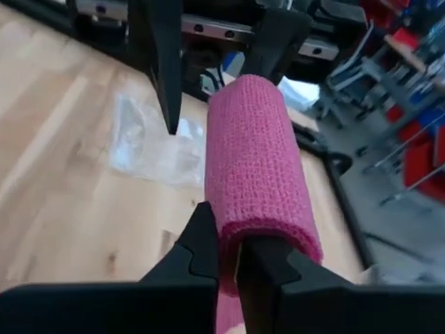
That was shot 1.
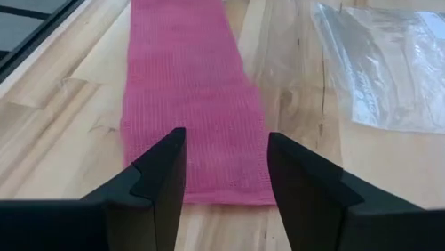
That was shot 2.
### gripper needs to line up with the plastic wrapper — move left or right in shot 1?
left

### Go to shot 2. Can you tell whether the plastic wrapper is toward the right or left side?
right

